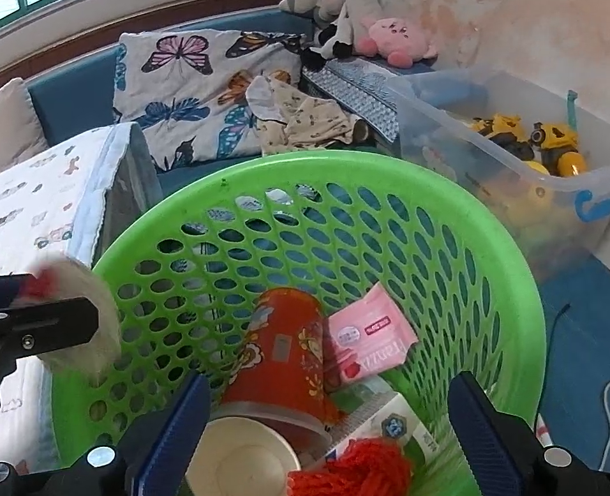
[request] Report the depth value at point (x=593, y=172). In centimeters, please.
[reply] 41.4 cm
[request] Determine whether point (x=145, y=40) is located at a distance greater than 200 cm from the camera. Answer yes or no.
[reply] no
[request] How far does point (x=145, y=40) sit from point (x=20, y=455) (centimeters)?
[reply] 118.6 cm
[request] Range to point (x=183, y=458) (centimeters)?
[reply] 8.6 cm
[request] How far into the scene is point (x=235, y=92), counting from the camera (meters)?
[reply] 1.080 m
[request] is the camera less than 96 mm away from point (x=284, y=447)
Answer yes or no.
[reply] no
